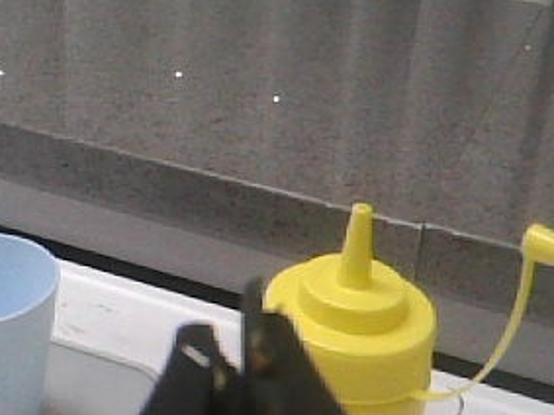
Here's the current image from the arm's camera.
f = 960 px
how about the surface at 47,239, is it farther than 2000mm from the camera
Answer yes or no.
no

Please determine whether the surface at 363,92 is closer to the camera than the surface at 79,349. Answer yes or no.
no

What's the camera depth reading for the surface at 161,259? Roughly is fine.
651mm

